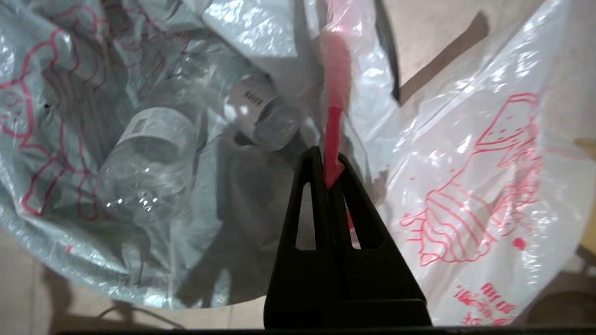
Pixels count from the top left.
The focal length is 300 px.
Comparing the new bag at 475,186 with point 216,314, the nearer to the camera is the new bag at 475,186.
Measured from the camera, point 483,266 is 0.394 m away.
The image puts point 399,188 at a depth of 0.376 m.
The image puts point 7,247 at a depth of 0.440 m.
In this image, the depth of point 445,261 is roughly 0.403 m.
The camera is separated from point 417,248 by 0.408 m.
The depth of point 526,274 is 0.390 m.
